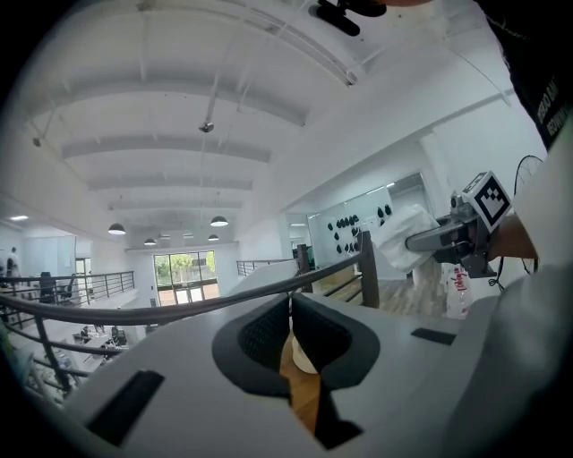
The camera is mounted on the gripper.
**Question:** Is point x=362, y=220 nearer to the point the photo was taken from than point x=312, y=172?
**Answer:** no

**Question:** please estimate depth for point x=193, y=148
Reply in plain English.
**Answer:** The camera is separated from point x=193, y=148 by 7.7 feet.

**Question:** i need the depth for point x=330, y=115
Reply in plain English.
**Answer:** Looking through the camera, point x=330, y=115 is about 5.8 feet away.

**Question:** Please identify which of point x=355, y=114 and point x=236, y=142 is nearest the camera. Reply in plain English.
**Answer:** Of point x=355, y=114 and point x=236, y=142, the lower depth value goes to point x=355, y=114.

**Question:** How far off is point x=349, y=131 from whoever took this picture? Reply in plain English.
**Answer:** In this image, the depth of point x=349, y=131 is roughly 5.1 feet.

